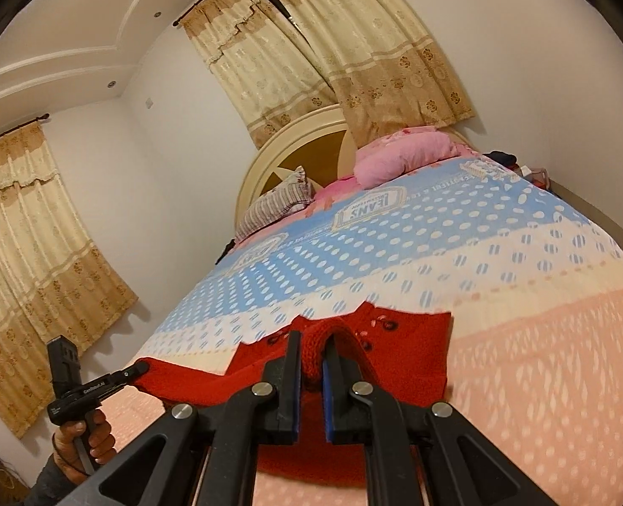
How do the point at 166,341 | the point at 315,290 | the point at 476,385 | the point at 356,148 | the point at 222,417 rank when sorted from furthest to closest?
the point at 356,148 → the point at 166,341 → the point at 315,290 → the point at 476,385 → the point at 222,417

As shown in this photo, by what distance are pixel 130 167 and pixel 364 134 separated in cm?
213.1

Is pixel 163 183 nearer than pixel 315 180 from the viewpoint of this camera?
No

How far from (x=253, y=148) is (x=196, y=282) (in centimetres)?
134.5

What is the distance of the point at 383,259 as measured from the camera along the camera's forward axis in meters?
0.589

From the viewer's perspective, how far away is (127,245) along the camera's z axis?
5.954 feet

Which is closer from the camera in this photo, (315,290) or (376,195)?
(315,290)

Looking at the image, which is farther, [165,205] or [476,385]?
[165,205]

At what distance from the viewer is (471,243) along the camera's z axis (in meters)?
0.448

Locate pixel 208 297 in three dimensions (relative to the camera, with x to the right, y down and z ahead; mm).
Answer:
(-448, 190, 1057)

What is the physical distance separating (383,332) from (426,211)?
44.8 centimetres

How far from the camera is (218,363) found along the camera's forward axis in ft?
1.774

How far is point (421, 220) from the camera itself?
65.4 centimetres

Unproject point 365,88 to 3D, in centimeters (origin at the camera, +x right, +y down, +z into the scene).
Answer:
(34.5, -105.1, 139.7)

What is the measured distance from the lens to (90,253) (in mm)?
1444

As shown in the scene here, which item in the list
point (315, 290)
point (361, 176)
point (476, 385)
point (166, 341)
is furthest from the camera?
point (361, 176)

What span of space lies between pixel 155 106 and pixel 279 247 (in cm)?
215.0

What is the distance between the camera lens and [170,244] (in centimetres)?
218.9

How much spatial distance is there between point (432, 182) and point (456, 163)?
211 millimetres

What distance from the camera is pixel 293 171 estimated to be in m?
1.852

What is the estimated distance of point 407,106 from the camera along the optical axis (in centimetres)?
137.1

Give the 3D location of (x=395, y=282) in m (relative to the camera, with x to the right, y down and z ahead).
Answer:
(0.160, 0.055, 0.475)

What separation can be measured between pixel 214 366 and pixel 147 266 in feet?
6.024
